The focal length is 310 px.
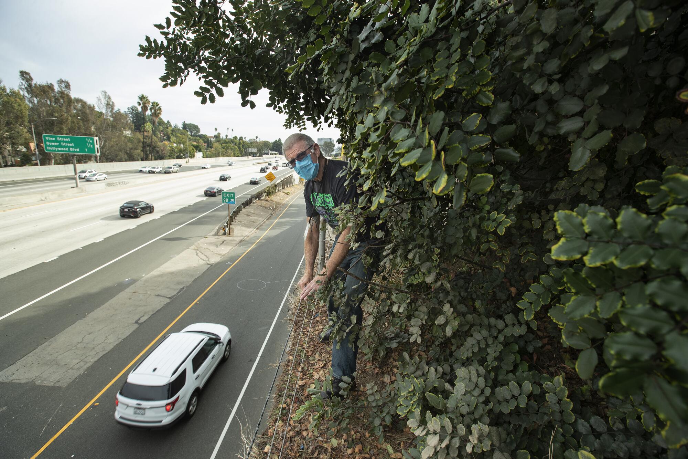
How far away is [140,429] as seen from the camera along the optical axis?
7.26 metres

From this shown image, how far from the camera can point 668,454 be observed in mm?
1232

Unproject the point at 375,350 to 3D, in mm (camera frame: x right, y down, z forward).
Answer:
(325, 1230, 3213)

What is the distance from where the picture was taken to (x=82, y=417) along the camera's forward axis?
7.39 meters

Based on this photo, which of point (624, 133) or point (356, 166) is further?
point (356, 166)

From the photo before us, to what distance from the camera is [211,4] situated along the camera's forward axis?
297 cm

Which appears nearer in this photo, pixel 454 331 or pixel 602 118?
pixel 602 118

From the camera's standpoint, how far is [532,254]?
7.13 feet

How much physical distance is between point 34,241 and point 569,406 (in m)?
24.0

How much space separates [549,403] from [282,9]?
3645mm

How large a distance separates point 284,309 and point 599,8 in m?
12.5

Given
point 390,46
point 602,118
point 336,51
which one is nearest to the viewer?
point 602,118

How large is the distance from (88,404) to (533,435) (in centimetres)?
993

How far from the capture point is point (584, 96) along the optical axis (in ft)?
4.49

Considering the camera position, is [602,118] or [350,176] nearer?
[602,118]

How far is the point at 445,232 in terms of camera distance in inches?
84.5

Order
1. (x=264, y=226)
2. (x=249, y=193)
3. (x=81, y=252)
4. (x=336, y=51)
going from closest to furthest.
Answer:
1. (x=336, y=51)
2. (x=81, y=252)
3. (x=264, y=226)
4. (x=249, y=193)

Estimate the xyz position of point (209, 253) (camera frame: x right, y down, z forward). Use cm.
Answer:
(-782, 142, 1830)

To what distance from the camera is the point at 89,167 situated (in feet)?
154

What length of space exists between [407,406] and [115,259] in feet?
60.3

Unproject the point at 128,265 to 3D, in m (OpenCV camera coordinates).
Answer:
(-10.61, 1.80, 15.48)

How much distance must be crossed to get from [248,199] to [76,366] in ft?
77.4

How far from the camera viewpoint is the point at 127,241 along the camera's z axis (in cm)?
1884
